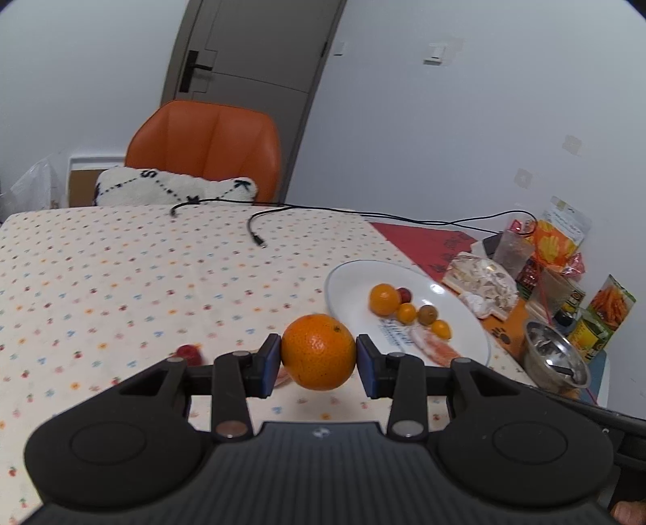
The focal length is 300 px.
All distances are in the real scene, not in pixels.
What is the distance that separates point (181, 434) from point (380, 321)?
311 millimetres

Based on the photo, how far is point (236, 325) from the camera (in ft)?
0.93

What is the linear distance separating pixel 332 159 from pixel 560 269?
1235 millimetres

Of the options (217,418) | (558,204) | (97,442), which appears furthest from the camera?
(558,204)

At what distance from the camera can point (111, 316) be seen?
23.3cm

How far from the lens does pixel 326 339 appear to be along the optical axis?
0.14 metres

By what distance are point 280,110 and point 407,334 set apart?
5.442ft

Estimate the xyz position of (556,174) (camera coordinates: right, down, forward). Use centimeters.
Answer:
(68.7, -27.8, 64.0)

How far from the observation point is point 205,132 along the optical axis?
80.6 centimetres

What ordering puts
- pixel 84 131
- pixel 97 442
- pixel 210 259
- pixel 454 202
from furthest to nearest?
1. pixel 84 131
2. pixel 454 202
3. pixel 210 259
4. pixel 97 442

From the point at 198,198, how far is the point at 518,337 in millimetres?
815

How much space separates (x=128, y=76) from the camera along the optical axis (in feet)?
3.44

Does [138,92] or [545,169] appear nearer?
[545,169]

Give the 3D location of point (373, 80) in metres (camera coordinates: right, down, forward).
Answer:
(0.254, -0.913, 1.226)

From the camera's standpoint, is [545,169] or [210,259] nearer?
[210,259]

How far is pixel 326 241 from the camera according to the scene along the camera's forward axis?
1.646ft

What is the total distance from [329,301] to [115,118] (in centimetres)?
159.6

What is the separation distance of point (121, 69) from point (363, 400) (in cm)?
171.1

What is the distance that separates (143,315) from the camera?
25.0 centimetres

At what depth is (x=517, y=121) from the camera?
2.352ft

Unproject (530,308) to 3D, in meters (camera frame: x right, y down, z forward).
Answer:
(0.455, 0.084, 0.533)

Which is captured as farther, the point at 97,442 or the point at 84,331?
the point at 84,331

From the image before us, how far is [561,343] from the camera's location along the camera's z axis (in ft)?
1.20
